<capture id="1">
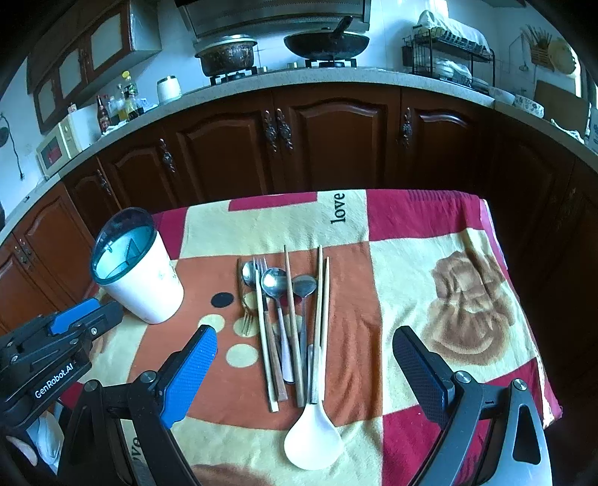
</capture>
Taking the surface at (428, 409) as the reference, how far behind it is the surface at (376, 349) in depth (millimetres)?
174 mm
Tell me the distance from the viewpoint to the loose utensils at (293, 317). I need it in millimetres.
275 mm
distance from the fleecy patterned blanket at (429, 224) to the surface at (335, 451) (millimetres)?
366 mm
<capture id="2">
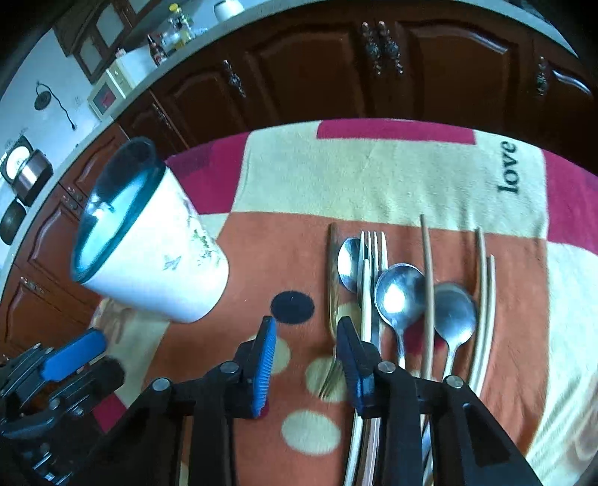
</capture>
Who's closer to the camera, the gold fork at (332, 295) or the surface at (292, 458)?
the surface at (292, 458)
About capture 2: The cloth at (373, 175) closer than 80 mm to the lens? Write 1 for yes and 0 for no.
0
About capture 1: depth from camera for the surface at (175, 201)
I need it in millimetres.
824 mm
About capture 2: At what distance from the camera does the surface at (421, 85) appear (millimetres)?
366 mm
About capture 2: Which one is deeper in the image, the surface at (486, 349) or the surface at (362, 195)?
the surface at (362, 195)
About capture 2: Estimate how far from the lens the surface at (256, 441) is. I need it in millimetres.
127 mm
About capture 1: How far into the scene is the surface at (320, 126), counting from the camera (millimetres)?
628 mm
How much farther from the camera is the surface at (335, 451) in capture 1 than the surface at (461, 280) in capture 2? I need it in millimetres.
22 mm
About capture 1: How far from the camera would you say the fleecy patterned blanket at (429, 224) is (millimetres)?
353 mm
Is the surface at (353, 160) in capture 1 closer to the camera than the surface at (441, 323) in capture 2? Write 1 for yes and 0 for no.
0
